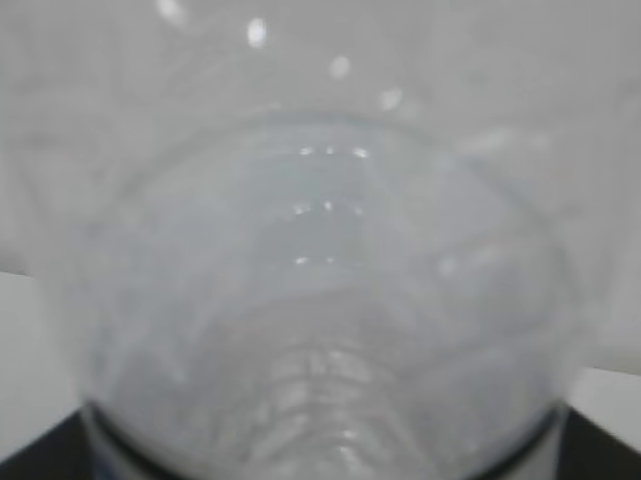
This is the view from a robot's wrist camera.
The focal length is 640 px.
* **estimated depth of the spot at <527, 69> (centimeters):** 27.9
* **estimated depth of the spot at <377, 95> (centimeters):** 30.5
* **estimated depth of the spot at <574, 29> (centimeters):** 26.4
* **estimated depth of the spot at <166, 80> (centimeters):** 32.3
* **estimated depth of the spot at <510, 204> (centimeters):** 30.9
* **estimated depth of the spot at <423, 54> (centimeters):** 28.6
